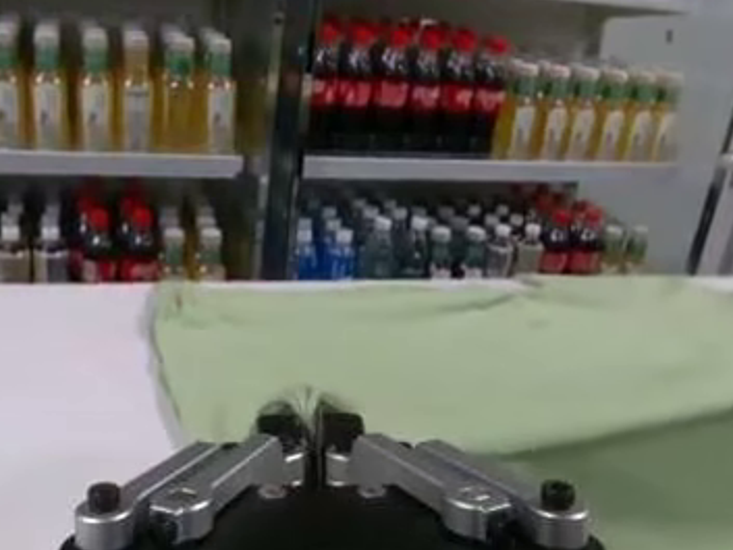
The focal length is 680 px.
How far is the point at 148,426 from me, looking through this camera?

36.1cm

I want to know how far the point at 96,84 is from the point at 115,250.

30.0cm

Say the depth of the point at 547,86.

143.2cm

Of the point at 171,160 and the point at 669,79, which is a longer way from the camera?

the point at 669,79

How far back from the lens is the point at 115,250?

120.6cm

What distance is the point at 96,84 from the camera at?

108.8cm

